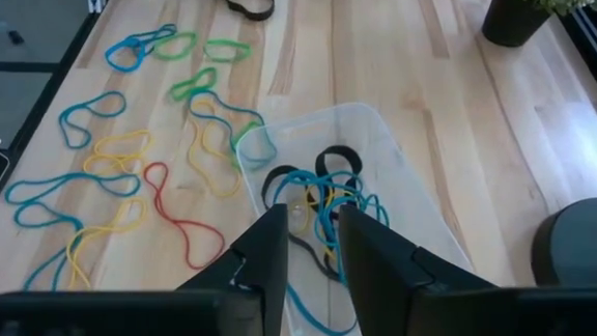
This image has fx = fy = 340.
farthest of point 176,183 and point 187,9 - Point 187,9.
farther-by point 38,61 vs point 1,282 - 133.0 centimeters.
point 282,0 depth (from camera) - 54.7 centimeters.
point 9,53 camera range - 167.2 centimeters.
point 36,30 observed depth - 176.6 centimeters.
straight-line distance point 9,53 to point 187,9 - 176.5 centimeters.
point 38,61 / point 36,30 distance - 26.8 centimeters.
